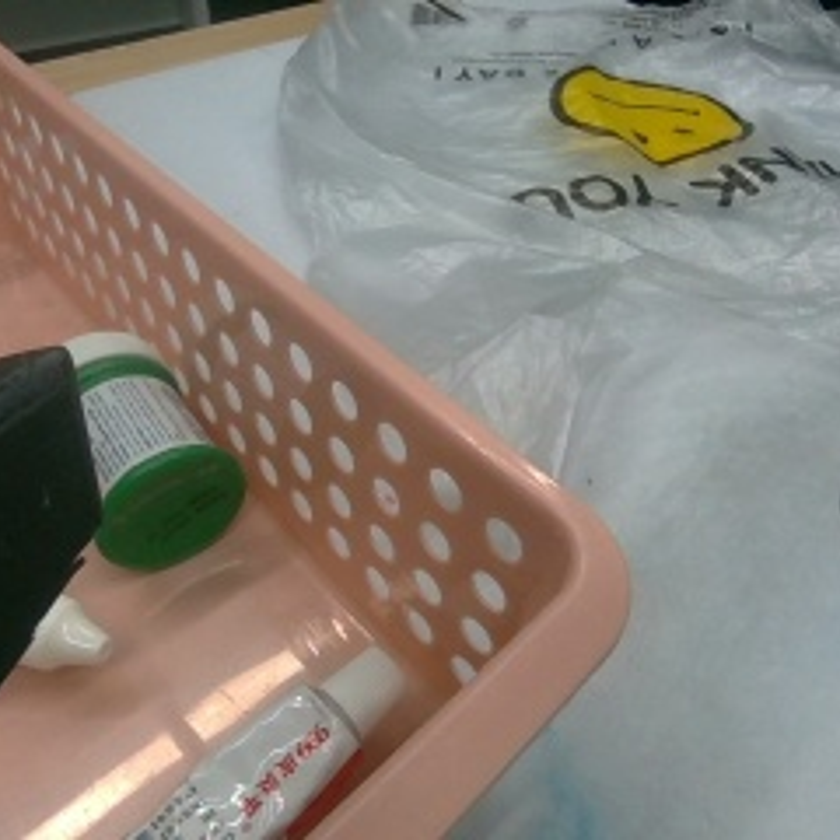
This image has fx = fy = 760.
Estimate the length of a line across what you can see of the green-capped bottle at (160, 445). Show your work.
Physical size ~ 6.0 cm
Endpoints: (146, 347), (177, 562)
Apparent size = sqrt((177 - 146)**2 + (562 - 347)**2) = 217 px
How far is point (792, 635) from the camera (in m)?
0.205
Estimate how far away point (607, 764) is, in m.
0.177
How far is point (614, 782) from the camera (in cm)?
17.4
